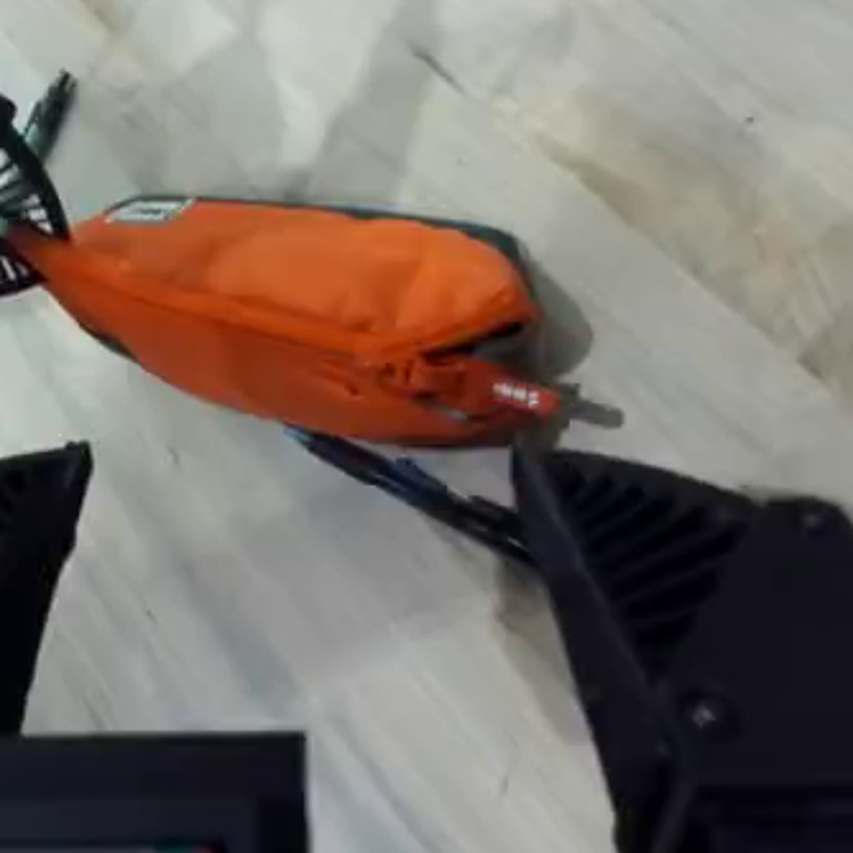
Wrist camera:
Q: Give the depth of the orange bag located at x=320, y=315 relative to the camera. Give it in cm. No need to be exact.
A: 31 cm
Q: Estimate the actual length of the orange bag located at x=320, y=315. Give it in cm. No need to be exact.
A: 19 cm
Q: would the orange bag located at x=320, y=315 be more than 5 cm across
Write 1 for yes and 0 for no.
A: 1
